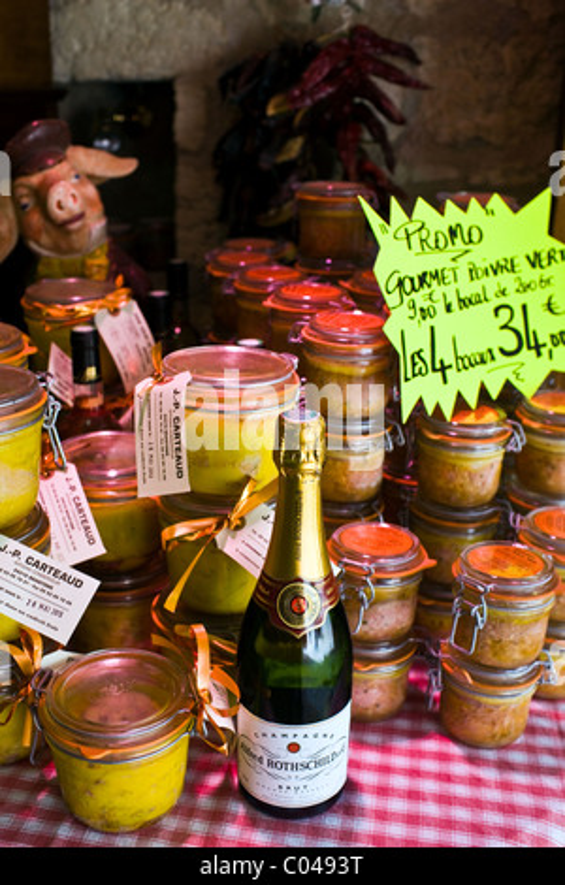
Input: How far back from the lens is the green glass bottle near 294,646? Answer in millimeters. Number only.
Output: 1065
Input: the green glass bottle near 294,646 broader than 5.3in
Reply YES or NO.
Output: NO
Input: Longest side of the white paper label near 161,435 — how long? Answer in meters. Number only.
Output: 0.088
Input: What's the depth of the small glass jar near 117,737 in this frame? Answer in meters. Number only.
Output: 1.021
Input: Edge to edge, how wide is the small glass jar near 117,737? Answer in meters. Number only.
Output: 0.105
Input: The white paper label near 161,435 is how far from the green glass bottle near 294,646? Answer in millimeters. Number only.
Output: 193
